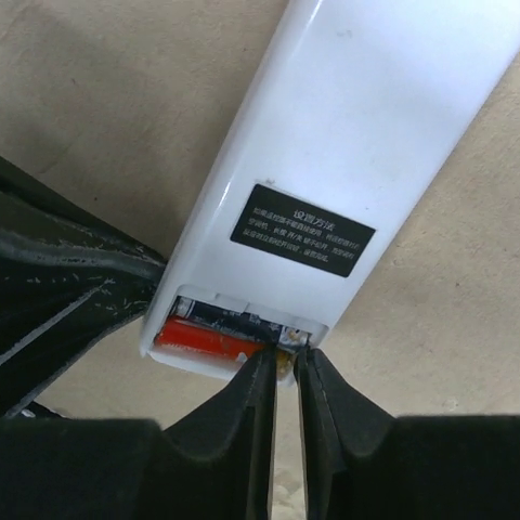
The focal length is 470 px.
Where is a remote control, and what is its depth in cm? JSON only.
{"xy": [356, 141], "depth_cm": 11.7}
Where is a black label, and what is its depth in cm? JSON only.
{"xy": [302, 231], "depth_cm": 12.8}
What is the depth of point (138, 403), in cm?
18.3
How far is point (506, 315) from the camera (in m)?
0.157
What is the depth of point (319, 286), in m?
0.138
